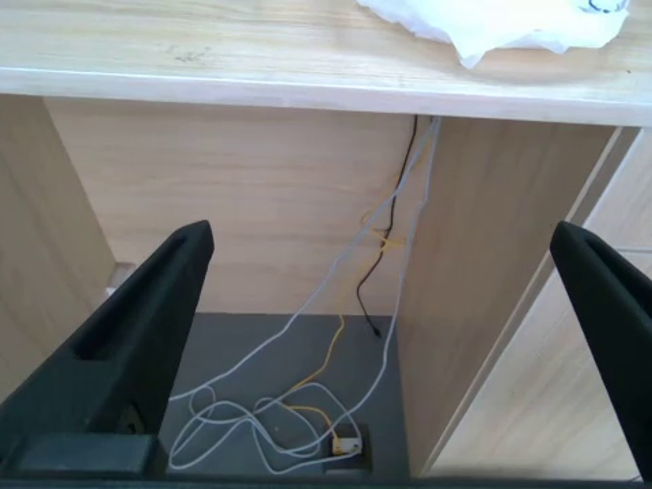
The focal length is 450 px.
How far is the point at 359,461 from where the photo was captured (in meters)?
1.112

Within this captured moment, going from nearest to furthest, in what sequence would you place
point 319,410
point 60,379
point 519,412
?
1. point 60,379
2. point 519,412
3. point 319,410

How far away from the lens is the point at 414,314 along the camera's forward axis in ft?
3.591

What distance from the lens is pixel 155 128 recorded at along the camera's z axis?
956mm

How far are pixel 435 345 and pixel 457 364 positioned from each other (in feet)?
0.440

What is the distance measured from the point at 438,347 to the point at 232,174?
573 millimetres

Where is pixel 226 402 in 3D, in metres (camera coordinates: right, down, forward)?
(-0.259, 0.415, 1.204)

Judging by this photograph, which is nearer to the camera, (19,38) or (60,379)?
(60,379)

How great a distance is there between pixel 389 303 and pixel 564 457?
603mm

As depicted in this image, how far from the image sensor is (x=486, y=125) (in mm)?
663

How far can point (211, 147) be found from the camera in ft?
3.222

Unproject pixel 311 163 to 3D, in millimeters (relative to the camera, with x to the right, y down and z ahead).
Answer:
(-29, -174, 998)

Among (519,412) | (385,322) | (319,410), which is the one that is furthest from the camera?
(385,322)

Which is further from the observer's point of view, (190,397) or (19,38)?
(190,397)

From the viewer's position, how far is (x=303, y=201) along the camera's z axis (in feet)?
3.530

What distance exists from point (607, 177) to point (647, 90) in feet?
0.254

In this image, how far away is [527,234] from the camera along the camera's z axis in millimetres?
525

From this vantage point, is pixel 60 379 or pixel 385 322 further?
pixel 385 322

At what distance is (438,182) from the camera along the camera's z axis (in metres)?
0.910

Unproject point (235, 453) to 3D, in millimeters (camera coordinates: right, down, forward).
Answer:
(-221, 515, 1132)

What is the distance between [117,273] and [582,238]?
1.239 meters

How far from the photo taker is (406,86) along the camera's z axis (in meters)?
0.338

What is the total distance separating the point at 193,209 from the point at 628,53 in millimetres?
927
